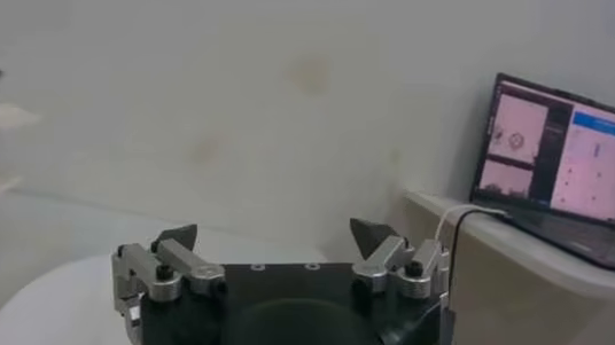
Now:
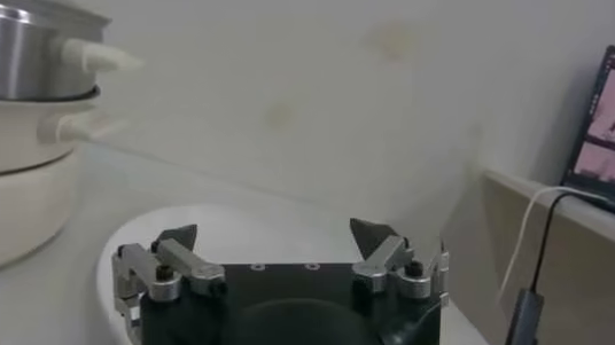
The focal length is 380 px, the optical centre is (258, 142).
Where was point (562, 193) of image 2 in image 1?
[467, 210]
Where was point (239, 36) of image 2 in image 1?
[160, 73]
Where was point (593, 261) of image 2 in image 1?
[503, 267]
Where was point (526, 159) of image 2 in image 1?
[440, 178]
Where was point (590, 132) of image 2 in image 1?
[490, 150]
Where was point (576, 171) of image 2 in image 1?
[481, 187]
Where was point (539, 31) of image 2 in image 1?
[441, 61]
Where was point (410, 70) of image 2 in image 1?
[328, 100]
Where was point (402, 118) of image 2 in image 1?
[324, 146]
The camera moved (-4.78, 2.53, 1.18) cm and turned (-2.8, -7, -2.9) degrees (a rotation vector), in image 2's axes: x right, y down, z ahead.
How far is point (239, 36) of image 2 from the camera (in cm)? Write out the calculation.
Match in image 1: (160, 73)
Lens distortion: small
Corrected for the turn = (160, 73) rotated by (2.8, 7, 2.9) degrees = (211, 52)
Parallax in x = 211 - 239 = -28 px
Pixels from centre = 211 - 258 = -47 px
Depth = (focal length * move right - pixels from centre * move ahead) / parallax = (380 * (-4.78) - (-47) * 1.18) / (-28) = (-1816.4 - (-55.46)) / (-28) = -1760.94 / (-28) = 62.9 cm
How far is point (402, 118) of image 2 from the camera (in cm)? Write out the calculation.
Match in image 1: (324, 146)
Lens distortion: small
Corrected for the turn = (324, 146) rotated by (2.8, 7, 2.9) degrees = (373, 132)
Parallax in x = 373 - 402 = -29 px
Pixels from centre = 373 - 258 = 115 px
Depth = (focal length * move right - pixels from centre * move ahead) / parallax = (380 * (-4.78) - 115 * 1.18) / (-29) = (-1816.4 - 135.7) / (-29) = -1952.1 / (-29) = 67.3 cm
